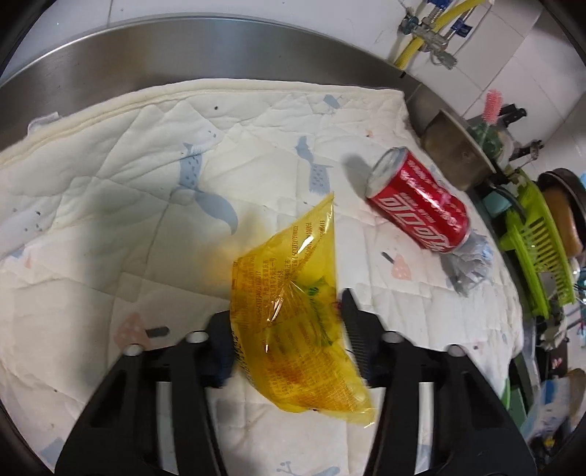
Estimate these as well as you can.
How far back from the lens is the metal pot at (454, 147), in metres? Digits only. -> 0.331
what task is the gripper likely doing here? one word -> grasping
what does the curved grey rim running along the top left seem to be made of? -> smooth metal, maybe steel
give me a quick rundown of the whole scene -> A black gripper is over a pale quilted cloth with a faded print, with a shiny yellow wrapper at its jaws. A red can and a crumpled greyish piece lie further back on the cloth. Kitchen items, including a metal pot and a lime green rack, sit off to the right by a white tiled wall.
